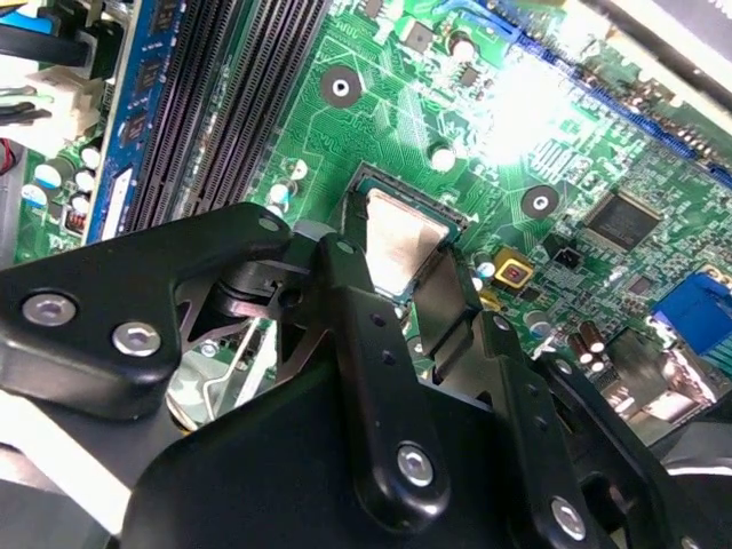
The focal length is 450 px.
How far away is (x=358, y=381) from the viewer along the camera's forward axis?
0.07 m

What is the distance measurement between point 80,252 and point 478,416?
7.8 cm

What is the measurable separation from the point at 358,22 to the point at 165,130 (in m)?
0.07

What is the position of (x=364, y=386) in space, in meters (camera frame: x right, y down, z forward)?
(0.000, 0.018, 0.073)

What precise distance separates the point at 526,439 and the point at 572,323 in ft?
0.37

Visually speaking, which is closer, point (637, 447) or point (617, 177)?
point (637, 447)

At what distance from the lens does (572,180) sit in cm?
14.8

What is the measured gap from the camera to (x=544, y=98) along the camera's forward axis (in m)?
0.13

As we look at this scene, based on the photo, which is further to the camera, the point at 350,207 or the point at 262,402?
the point at 350,207

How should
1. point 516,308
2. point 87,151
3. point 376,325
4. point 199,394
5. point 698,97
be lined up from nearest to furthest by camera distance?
point 698,97 < point 376,325 < point 87,151 < point 516,308 < point 199,394

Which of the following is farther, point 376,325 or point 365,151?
point 365,151

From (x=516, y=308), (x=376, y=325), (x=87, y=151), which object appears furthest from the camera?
(x=516, y=308)

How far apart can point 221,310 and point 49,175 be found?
84 millimetres

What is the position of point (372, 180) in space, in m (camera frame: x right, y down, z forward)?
(0.002, -0.030, 0.147)

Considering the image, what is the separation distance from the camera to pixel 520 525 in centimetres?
6.7

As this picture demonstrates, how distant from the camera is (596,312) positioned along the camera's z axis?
0.582 ft

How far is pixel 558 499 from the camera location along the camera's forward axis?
0.07 metres

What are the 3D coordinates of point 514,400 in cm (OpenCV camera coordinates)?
(3.0, 2.6, 9.0)

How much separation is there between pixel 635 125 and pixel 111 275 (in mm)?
145

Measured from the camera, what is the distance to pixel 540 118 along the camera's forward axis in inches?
5.40

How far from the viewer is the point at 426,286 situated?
0.16 meters

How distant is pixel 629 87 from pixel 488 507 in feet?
0.27

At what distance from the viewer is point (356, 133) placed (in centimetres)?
14.1
